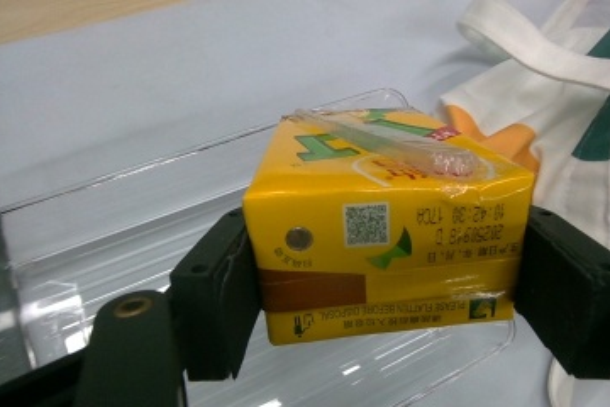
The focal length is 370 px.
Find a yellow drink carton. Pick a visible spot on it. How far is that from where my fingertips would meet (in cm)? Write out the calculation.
Where the fingertips would meet: pixel (382, 228), depth ≈ 11.4 cm
Yellow drink carton: pixel (385, 229), depth ≈ 8.1 cm
Ahead = object depth − fingertip depth = 8.1 − 11.4 = -3.3 cm
Right of the fingertips ≈ -0.2 cm
Down from the fingertips ≈ -0.2 cm
Straight-line distance = √(ahead² + right² + down²) = √((-3.3)² + (-0.2)² + (-0.2)²) = 3.3 cm
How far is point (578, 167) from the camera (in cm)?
21.5
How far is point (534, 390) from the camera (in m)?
0.267
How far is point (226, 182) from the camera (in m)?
0.266
